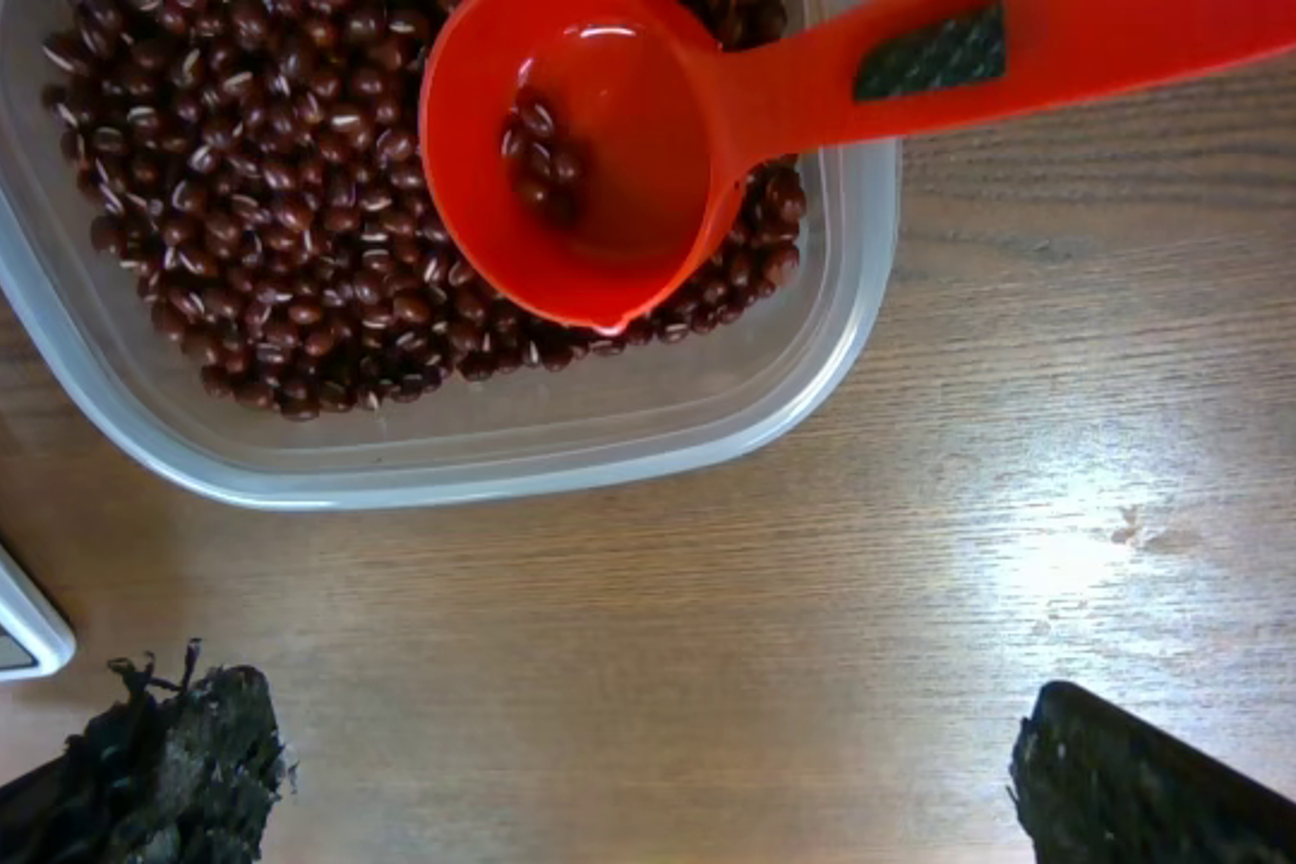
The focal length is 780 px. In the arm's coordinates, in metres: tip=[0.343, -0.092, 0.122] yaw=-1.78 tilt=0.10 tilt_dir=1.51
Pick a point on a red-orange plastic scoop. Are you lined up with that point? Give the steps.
Red-orange plastic scoop: pixel (682, 111)
Spot straight below the gripper: (691, 483)
Gap right in the picture ≈ -0.005 m
Gap up in the picture ≈ 0.064 m
Picture right, in the arm's axes = (cos(yaw), sin(yaw)) = (cos(-1.78), sin(-1.78)) = (-0.208, -0.978)
Picture up, in the arm's axes = (-sin(yaw), cos(yaw)) = (0.978, -0.208)
Move = gap right × picture right + gap up × picture up = -0.005 × (-0.208, -0.978) + 0.064 × (0.978, -0.208) = (0.064, -0.008) m
Target = tip + move = (0.343, -0.092) + (0.064, -0.008) = (0.407, -0.100) m
Distance to move = √(0.064² + (-0.008)²) = 0.064 m
Lined up (within 0.02 m)? 0.064 ≥ 0.02, so no
